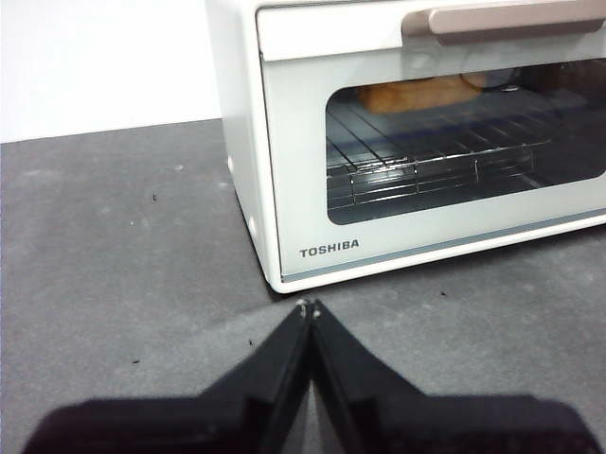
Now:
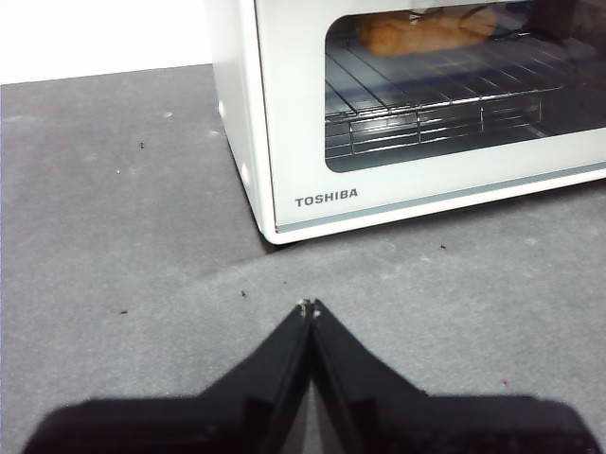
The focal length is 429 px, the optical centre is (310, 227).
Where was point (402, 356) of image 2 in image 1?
hidden
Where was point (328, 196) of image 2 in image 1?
[330, 247]
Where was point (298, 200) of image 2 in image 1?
[303, 251]
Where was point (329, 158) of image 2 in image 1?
[331, 209]
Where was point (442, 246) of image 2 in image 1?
[443, 293]
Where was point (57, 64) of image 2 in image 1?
[75, 121]
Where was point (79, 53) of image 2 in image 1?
[96, 111]
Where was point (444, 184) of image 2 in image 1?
[442, 234]
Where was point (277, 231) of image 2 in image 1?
[283, 280]
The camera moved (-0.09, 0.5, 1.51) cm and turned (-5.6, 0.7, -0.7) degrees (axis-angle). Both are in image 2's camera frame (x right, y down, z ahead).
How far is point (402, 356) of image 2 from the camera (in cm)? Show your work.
In image 1: hidden, so can't triangulate
Estimated depth ≈ 23.6 cm
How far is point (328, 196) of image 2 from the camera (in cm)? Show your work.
In image 1: (330, 247)
Lens distortion: small
Without the rotation = (330, 247) rotated by (5.6, -0.7, 0.7) degrees = (325, 205)
Disparity in y = 205 - 196 = 9 px, too small to triangulate
Estimated depth ≈ 27.0 cm
